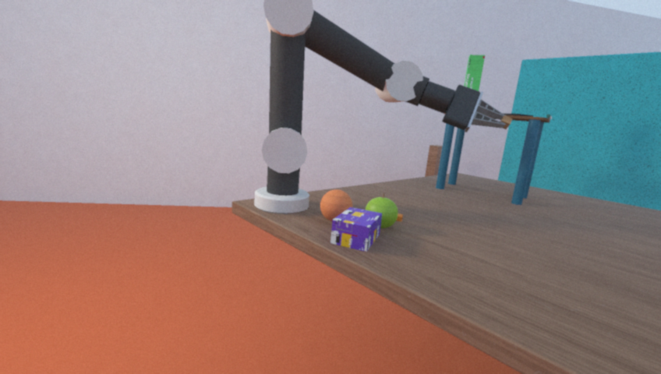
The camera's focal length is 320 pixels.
Query: camera to the ball at <335, 203> distance pls
In feet, please. No need to be exact.
Result: The depth is 2ft.
Query: camera to the spot at pixel <390, 220> distance pls
In feet, please. No need to be exact.
Result: The depth is 2ft.
Query: camera to the spot at pixel <99, 273> distance pls
In feet, please. No need to be exact.
Result: The depth is 6ft.
Query: camera to the spot at pixel <341, 346> distance pls
In feet, please. No need to be exact.
Result: The depth is 5ft.
Query: camera to the spot at pixel <341, 358> distance pls
In feet, please. No need to be exact.
Result: The depth is 4ft.
